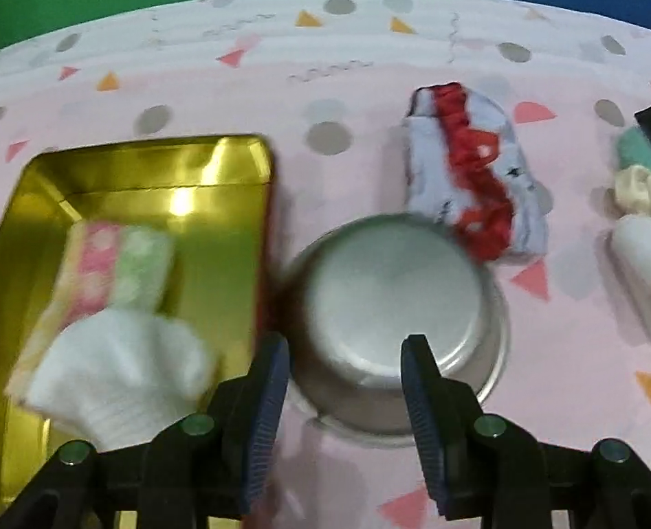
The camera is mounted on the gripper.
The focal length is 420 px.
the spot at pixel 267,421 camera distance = 3.7 inches
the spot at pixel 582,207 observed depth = 9.6 inches
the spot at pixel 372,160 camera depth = 10.5 inches
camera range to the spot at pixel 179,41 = 13.5 inches
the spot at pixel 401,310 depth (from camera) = 7.1 inches
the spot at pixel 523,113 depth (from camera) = 11.1 inches
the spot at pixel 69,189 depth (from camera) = 10.0 inches
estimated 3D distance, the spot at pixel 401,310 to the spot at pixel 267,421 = 4.0 inches
